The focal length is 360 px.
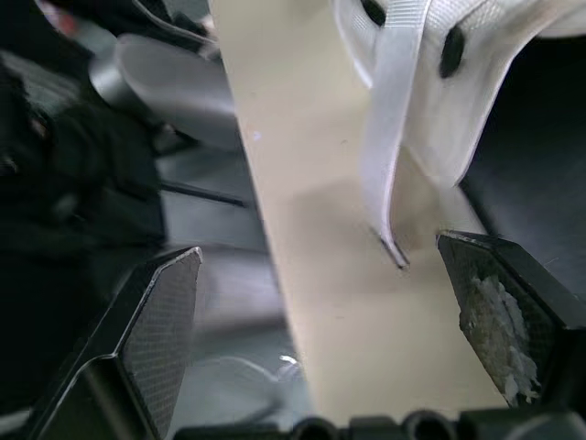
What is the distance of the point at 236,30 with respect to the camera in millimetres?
207

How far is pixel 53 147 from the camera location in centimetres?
27.0

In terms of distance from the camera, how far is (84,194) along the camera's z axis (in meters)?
0.292

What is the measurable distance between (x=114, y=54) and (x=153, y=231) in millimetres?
177

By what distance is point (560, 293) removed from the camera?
0.064m

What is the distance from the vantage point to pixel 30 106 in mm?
258

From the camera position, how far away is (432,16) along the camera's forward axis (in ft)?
0.343

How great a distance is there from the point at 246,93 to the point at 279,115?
2.5cm

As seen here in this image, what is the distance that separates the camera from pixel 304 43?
19.2 centimetres

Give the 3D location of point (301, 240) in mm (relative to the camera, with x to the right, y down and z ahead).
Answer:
(4, 9, 165)

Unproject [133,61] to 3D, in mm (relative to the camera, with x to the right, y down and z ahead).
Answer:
(-160, -159, 355)

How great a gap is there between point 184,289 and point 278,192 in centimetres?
9.2

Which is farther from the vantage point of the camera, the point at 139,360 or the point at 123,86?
the point at 123,86

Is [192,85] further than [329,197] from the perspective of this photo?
Yes

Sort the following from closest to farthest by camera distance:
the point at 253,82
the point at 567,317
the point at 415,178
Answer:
the point at 567,317
the point at 415,178
the point at 253,82

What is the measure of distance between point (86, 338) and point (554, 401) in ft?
0.267

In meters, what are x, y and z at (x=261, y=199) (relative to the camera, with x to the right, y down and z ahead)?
(-0.016, -0.011, 0.178)

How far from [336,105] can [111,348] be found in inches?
5.93

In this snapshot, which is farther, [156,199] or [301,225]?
[156,199]

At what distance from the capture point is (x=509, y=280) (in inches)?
2.74

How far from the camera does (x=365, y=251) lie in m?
0.150

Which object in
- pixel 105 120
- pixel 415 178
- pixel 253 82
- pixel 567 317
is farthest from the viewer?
pixel 105 120
